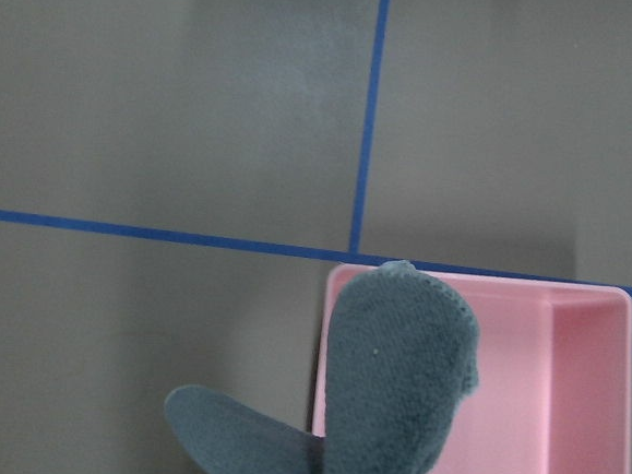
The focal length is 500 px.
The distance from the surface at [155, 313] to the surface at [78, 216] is 11.7 cm.
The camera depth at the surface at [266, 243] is 48.3 cm.
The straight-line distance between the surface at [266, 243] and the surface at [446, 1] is 31.8 cm.
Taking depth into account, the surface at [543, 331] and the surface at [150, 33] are 48.5 cm apart.
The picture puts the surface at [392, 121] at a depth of 50.6 cm.
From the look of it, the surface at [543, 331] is 48.7 cm from the camera.
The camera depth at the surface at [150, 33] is 50.3 cm.
